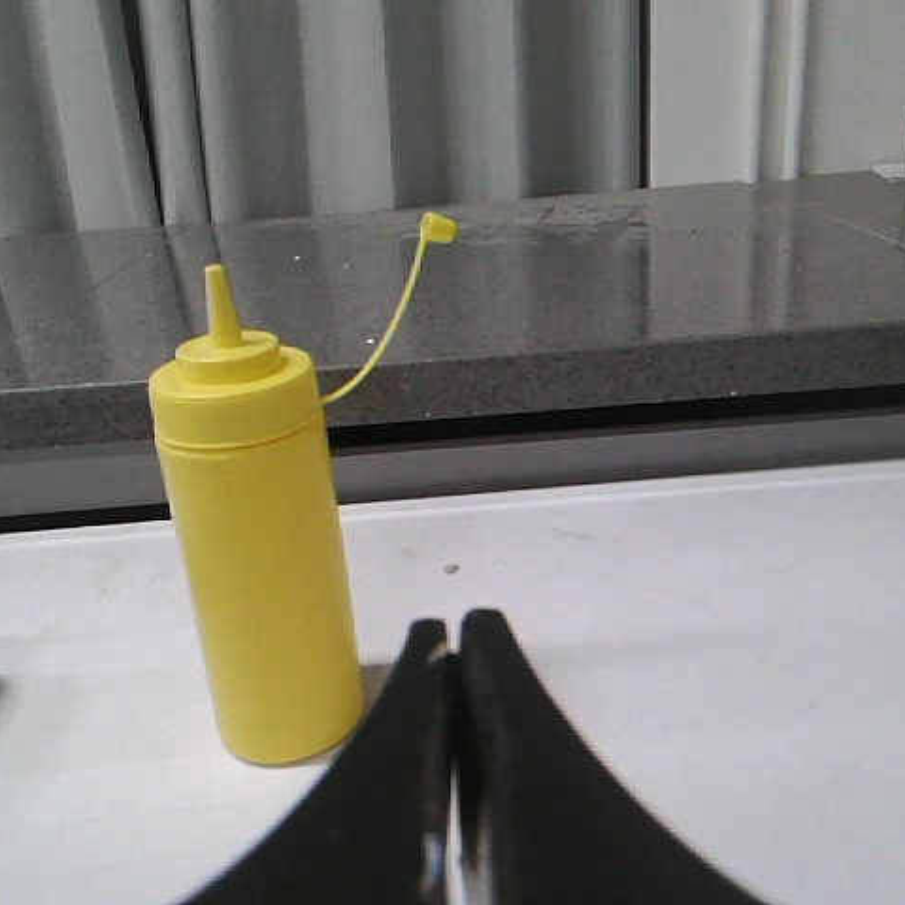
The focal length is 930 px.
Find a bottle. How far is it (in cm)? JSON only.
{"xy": [242, 438], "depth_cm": 32.6}
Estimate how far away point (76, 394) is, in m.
0.563
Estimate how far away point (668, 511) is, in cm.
56.0
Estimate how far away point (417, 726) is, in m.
0.085
